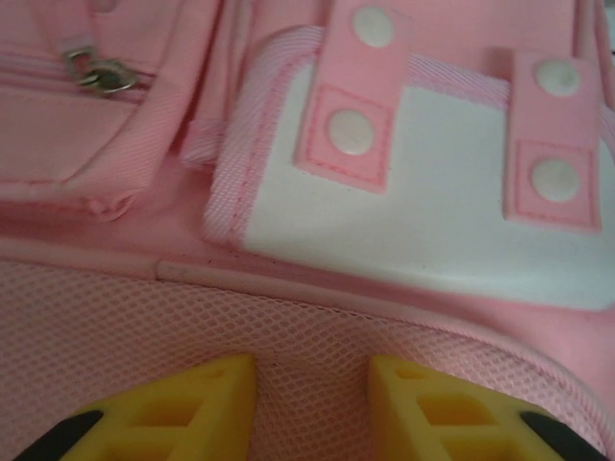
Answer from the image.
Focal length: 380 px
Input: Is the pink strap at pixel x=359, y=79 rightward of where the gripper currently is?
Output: Yes.
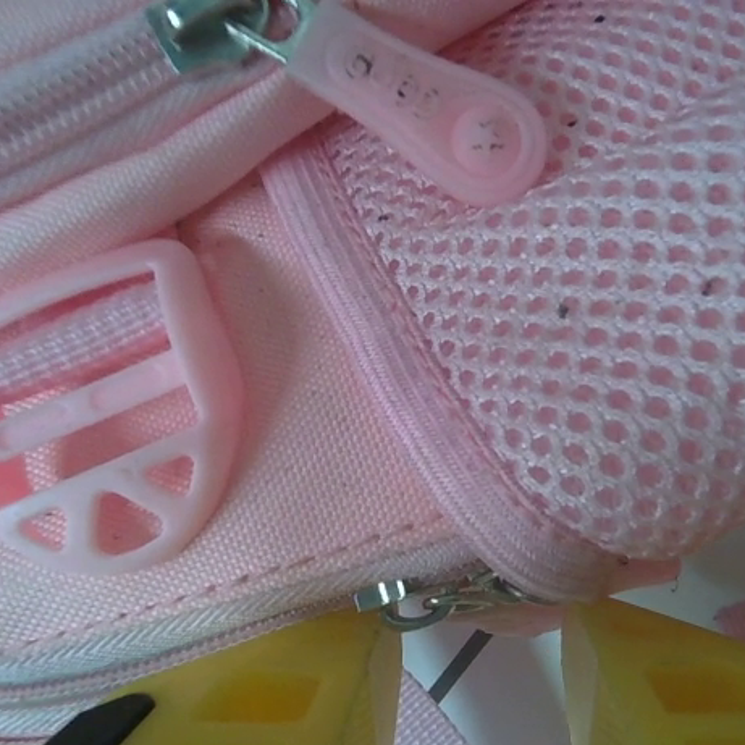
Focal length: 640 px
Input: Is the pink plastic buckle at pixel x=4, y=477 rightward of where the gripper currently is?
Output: No.
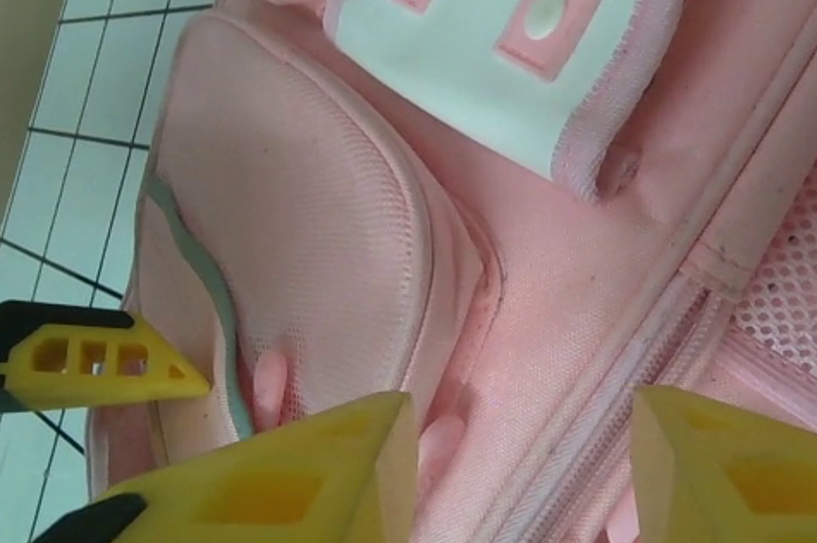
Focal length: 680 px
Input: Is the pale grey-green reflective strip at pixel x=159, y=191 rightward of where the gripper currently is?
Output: No.
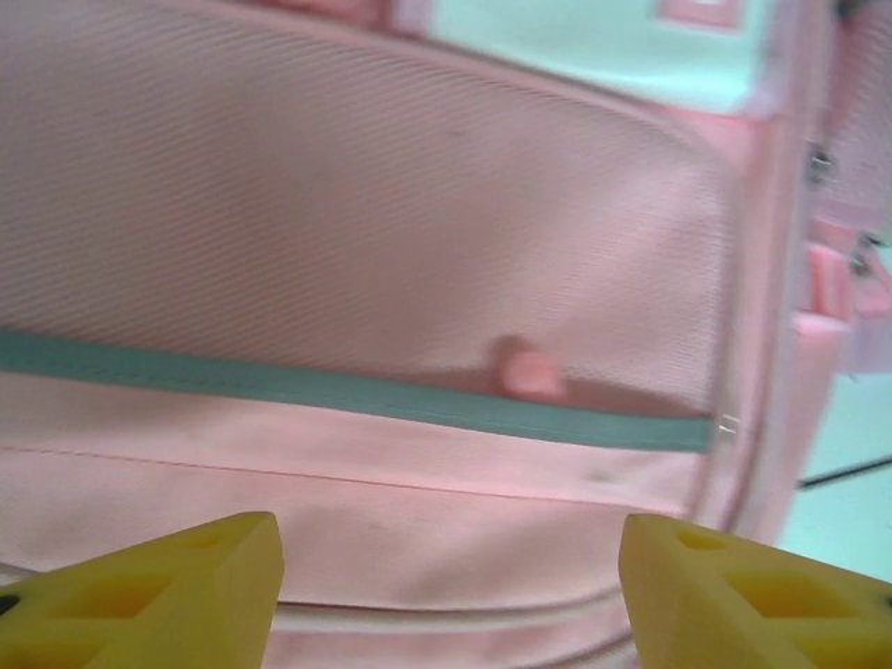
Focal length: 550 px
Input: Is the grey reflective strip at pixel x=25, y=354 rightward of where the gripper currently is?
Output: No.
